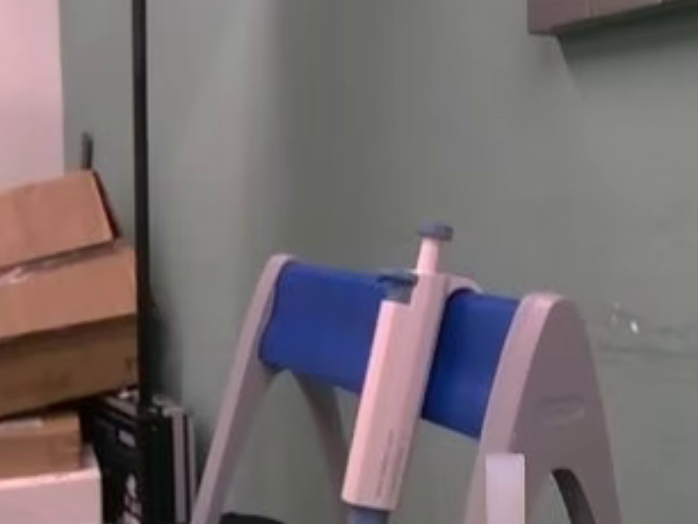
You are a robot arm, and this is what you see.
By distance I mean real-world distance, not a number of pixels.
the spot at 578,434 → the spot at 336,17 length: 3 feet
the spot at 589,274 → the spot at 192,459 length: 4 feet
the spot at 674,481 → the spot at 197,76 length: 4 feet
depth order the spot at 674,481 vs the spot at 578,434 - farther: the spot at 674,481
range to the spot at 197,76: 6 feet
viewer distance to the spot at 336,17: 4 feet
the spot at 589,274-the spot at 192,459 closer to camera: the spot at 589,274
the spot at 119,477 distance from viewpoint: 6 feet
